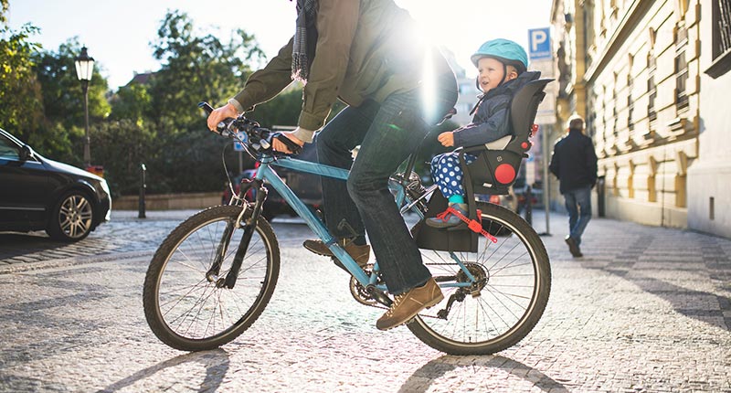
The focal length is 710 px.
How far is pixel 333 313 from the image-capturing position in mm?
4480

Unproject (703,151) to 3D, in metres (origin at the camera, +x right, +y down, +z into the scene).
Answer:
(5.84, -0.78, 12.38)

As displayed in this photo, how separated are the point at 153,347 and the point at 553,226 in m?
15.2

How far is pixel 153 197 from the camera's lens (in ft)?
93.1

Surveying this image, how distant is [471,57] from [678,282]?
3.48 meters

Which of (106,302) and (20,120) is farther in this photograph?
(20,120)

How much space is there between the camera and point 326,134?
11.9 feet

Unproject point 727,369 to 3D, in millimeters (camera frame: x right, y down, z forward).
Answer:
(1597, 763, 3152)

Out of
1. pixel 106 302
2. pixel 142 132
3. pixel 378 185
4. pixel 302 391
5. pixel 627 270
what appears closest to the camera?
pixel 302 391

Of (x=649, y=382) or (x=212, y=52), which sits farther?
(x=212, y=52)

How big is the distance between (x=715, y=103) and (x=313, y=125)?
1038cm

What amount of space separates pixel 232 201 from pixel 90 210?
6.45m

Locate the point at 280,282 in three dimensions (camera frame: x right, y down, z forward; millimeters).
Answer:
(-709, 717, 5938)

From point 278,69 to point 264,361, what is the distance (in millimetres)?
1445

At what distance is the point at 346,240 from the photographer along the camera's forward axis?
357cm

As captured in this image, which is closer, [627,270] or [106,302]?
[106,302]

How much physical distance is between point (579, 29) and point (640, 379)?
29476 mm

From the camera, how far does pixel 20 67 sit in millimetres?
12758

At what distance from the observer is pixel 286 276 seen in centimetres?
639

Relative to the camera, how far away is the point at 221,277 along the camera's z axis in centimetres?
342

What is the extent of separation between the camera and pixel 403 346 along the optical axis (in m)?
3.59

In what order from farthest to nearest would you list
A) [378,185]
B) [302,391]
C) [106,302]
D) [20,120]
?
[20,120], [106,302], [378,185], [302,391]

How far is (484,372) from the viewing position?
10.3 feet
